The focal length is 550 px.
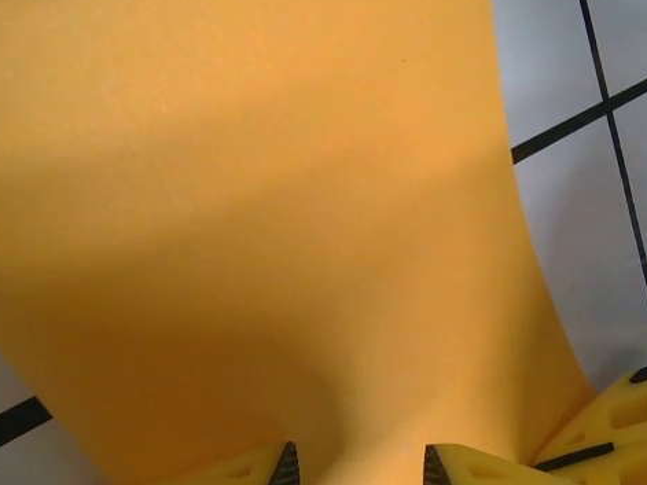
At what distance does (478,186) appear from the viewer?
0.125 m

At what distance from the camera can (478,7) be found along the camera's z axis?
0.420 ft

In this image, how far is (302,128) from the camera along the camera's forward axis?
0.100m

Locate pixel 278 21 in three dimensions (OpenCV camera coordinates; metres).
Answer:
(-0.008, -0.039, 0.098)

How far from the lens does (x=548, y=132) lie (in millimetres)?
142

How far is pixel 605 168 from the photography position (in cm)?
15.6

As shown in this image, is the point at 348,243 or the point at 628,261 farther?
the point at 628,261

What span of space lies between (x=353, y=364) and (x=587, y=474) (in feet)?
0.206

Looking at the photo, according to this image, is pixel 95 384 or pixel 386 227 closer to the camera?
pixel 95 384

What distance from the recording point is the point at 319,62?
10.3cm

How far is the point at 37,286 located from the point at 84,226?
10 millimetres

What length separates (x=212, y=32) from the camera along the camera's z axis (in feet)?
0.298

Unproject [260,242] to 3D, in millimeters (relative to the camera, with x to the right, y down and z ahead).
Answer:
(-11, 0, 95)

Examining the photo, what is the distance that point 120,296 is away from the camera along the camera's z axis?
8.2 cm

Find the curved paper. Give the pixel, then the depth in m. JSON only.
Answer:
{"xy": [257, 184], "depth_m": 0.095}

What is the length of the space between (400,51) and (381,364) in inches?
2.54

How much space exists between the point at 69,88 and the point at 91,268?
0.084 feet

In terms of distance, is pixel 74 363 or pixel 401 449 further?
pixel 401 449
